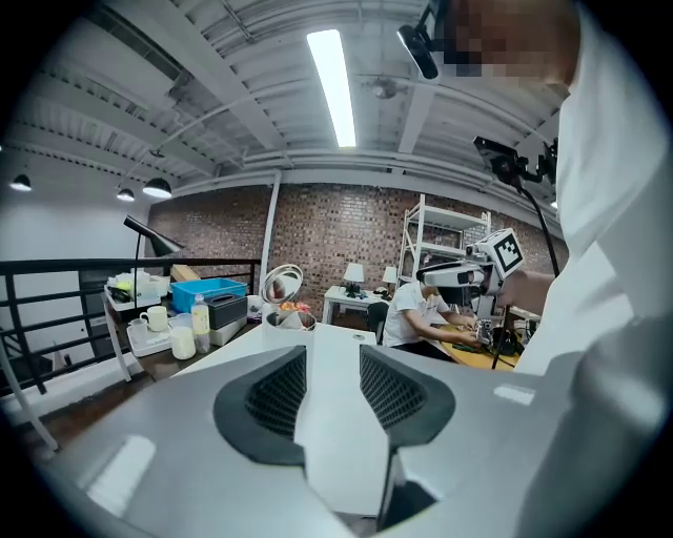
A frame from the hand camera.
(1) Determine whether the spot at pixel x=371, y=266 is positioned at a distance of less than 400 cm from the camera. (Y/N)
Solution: Y
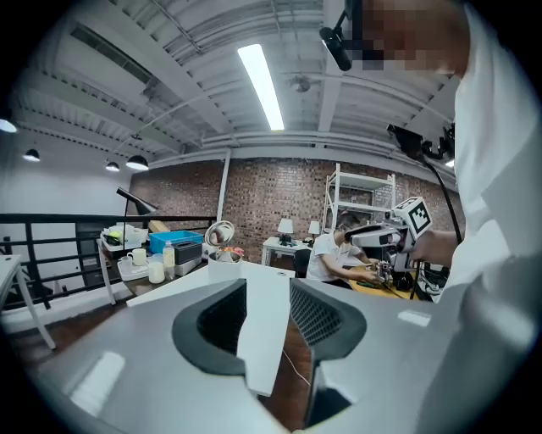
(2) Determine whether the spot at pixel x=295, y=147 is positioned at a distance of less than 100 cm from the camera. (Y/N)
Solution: N
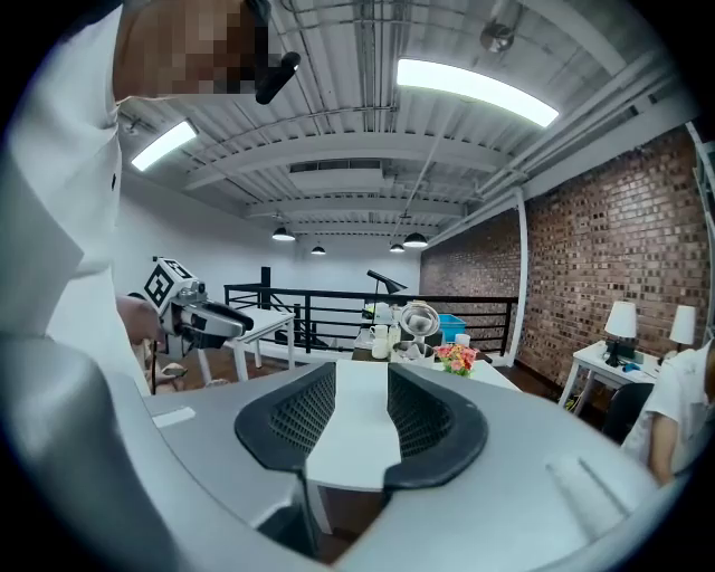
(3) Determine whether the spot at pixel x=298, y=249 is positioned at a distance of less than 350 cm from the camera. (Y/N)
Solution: N
